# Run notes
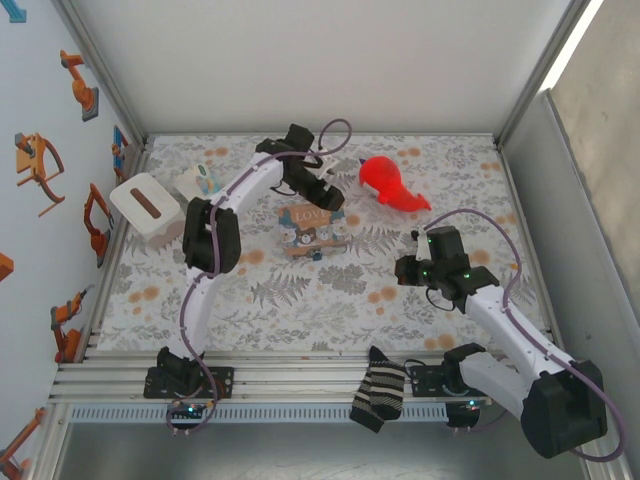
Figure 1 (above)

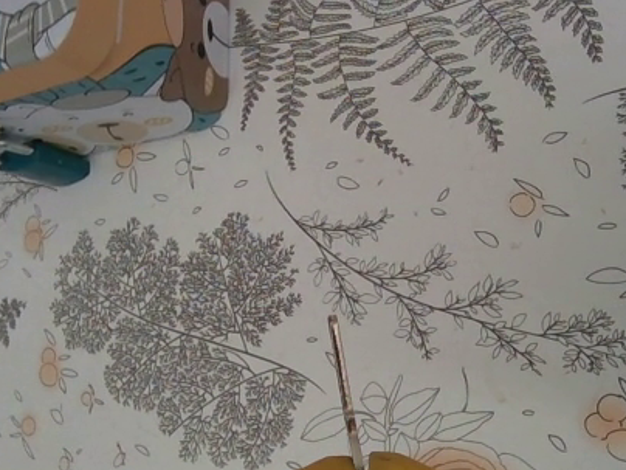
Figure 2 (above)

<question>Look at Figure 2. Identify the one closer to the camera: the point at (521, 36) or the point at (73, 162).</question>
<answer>the point at (521, 36)</answer>
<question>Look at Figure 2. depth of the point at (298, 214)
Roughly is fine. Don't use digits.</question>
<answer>eight inches</answer>
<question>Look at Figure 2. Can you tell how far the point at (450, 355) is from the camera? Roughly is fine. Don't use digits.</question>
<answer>seven inches</answer>
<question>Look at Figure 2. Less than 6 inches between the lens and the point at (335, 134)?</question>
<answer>no</answer>
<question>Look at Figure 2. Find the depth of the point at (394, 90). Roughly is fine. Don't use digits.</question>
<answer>eight inches</answer>
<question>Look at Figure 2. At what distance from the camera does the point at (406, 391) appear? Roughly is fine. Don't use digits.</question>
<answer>seven inches</answer>
